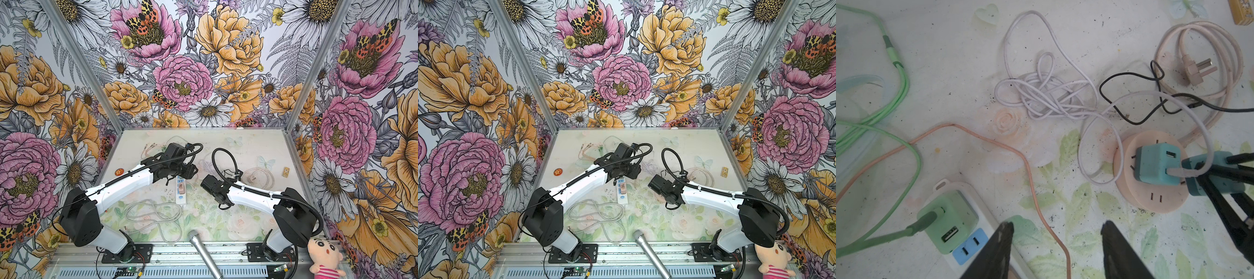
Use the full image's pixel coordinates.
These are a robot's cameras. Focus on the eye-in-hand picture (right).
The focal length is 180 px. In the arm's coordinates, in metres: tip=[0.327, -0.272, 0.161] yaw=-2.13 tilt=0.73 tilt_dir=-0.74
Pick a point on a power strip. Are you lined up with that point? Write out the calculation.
Power strip: at (984, 212)
Going straight down, the gripper lands at: (1038, 203)
Offset right in the picture ≈ -0.060 m
Offset up in the picture ≈ -0.007 m
Picture right, in the arm's axes = (cos(yaw), sin(yaw)) = (cos(-2.13), sin(-2.13)) = (-0.531, -0.848)
Picture up, in the arm's axes = (-sin(yaw), cos(yaw)) = (0.848, -0.531)
Move = offset right × picture right + offset up × picture up = -0.060 × (-0.531, -0.848) + (-0.007) × (0.848, -0.531) = (0.026, 0.055) m
Target = tip + move = (0.327, -0.272) + (0.026, 0.055) = (0.353, -0.217) m
Length of the move = √(0.026² + 0.055²) = 0.061 m
Lined up (within 0.02 m)? 0.061 ≥ 0.02, so no
